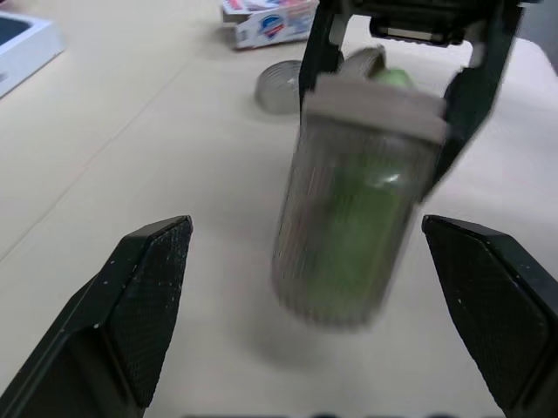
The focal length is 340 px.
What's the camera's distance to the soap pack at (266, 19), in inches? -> 13.3
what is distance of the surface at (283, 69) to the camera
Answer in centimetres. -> 28.0
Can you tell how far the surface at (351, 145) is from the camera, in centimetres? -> 10.1
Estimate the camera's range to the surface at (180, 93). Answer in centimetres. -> 29.9
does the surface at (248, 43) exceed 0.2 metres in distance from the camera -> yep
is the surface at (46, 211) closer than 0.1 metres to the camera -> nope
